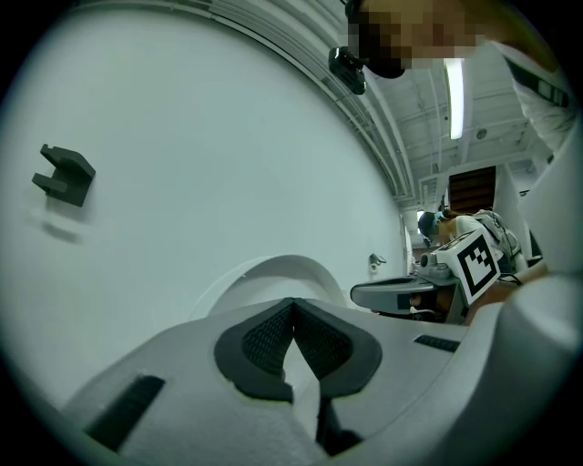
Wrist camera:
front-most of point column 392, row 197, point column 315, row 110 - Point column 315, row 110
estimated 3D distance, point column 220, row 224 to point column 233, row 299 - 0.26 meters
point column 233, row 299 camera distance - 0.15 meters
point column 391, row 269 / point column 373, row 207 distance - 1.07 meters
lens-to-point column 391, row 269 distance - 1.71 meters
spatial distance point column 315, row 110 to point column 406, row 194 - 2.87 meters
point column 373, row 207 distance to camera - 1.33 meters
